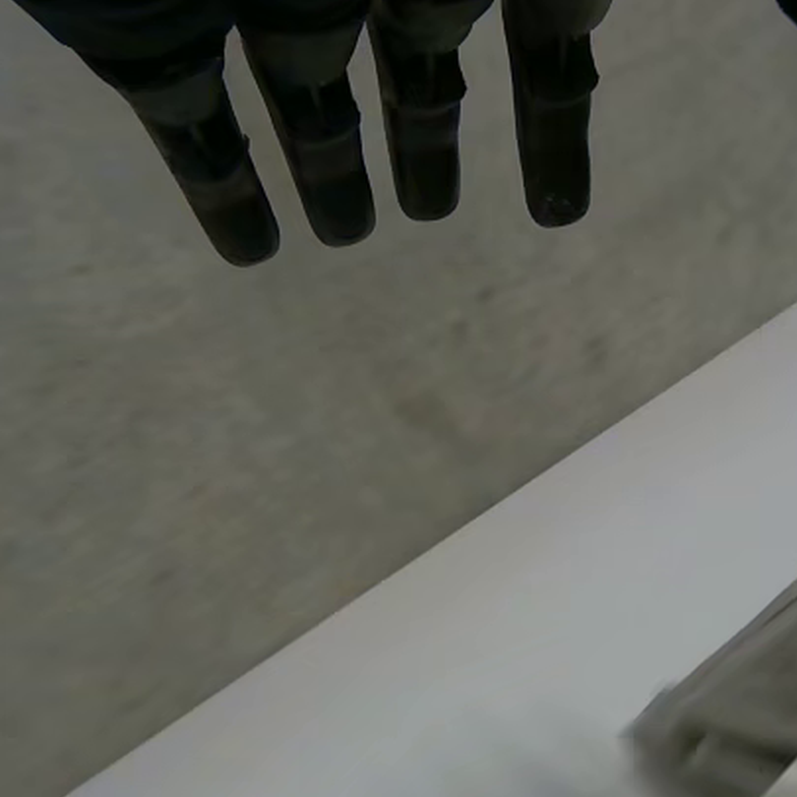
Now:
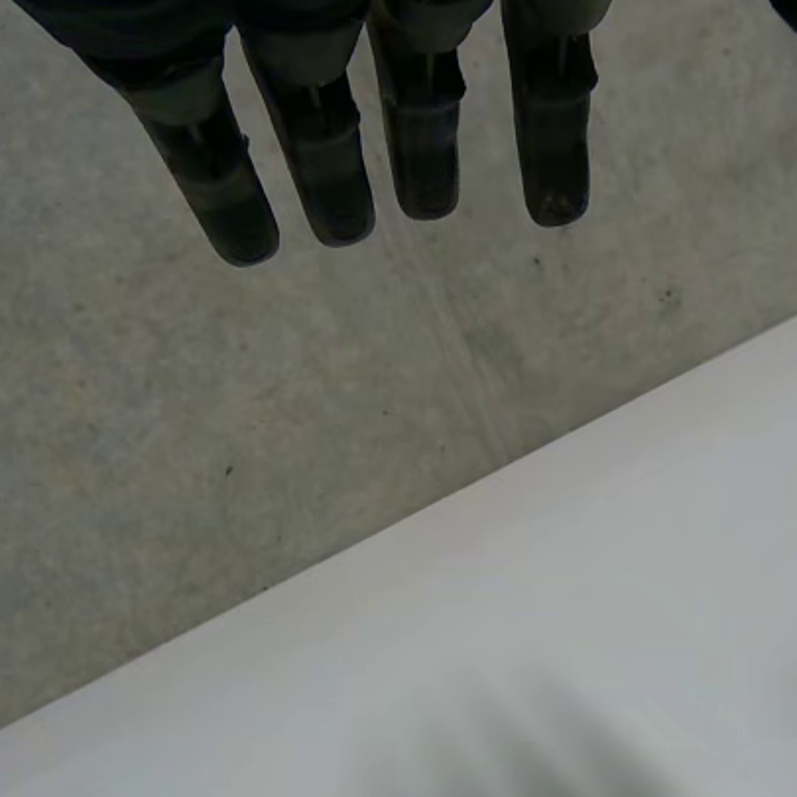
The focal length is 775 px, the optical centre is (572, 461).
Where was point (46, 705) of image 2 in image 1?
out of view
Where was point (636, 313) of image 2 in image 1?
[565, 368]
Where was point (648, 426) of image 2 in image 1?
[589, 480]
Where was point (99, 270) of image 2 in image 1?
[1, 383]
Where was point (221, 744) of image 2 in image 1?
out of view
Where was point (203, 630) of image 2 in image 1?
[147, 749]
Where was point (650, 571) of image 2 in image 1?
[609, 635]
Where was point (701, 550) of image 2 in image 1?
[657, 606]
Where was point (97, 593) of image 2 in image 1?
[25, 725]
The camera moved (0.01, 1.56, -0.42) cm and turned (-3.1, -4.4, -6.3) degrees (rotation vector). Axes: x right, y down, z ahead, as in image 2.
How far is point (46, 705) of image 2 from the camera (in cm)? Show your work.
Match in image 1: out of view, so can't triangulate
Depth ≈ 57.8 cm
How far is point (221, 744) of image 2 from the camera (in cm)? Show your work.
Match in image 1: out of view, so can't triangulate
Depth ≈ 40.6 cm
